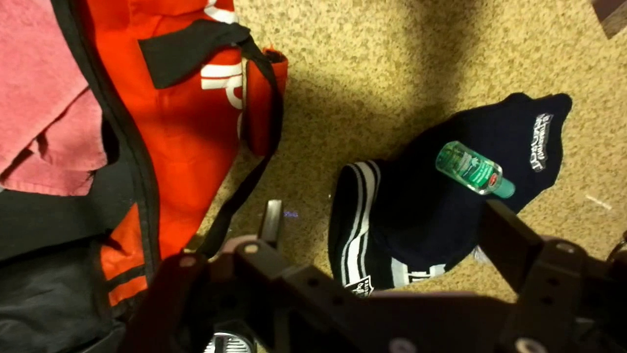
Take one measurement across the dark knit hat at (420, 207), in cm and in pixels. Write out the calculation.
Physical size ≈ 32.7 cm
Edge pixels: (328, 251), (562, 140)
Size in the image = √((562 − 328)² + (251 − 140)²) = 259 px
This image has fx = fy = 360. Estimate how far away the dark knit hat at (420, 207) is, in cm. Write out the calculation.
Depth = focal length × physical size ÷ size in the image = 360 × 32.7 ÷ 259 = 45.5 cm
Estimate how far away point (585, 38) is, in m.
0.409
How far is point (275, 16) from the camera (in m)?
0.351
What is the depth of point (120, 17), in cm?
23.5
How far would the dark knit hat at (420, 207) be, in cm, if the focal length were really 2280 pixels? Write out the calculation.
Depth = focal length × physical size ÷ size in the image = 2280 × 32.7 ÷ 259 = 287.9 cm
